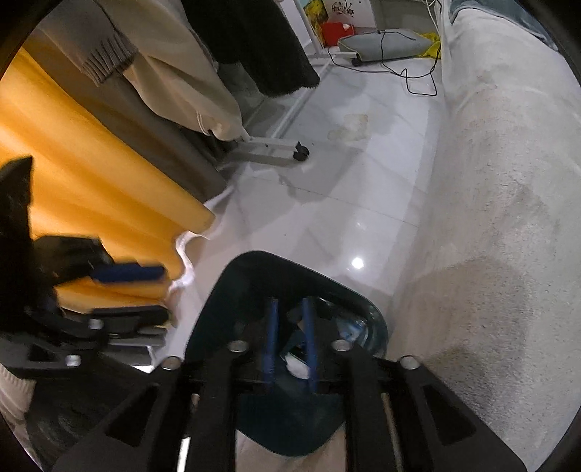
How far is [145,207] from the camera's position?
1.743 feet

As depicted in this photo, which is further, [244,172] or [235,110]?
[244,172]

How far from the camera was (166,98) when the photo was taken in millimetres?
319

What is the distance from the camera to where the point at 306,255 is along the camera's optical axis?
0.554m

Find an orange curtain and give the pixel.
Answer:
[73,163]

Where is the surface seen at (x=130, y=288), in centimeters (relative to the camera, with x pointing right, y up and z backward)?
(-46.7, -12.9, -52.2)

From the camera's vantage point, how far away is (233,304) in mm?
309

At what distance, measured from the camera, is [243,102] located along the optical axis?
73.0 centimetres

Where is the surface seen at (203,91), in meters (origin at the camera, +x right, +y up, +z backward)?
(-0.156, 0.277, -0.312)

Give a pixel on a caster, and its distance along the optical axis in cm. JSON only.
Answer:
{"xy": [300, 153], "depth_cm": 62.2}

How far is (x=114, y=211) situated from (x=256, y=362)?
60.3 cm

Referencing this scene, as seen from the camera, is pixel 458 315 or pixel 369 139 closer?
pixel 458 315

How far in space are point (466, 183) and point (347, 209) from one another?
0.415 meters

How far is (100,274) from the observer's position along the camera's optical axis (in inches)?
4.35

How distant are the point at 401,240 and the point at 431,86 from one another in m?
0.695

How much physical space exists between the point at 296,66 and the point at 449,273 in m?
0.400

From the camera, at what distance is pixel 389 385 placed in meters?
0.064

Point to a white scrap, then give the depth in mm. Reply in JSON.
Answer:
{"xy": [296, 366], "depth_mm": 435}

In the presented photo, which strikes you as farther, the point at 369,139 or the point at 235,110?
the point at 369,139

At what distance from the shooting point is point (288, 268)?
0.847 feet
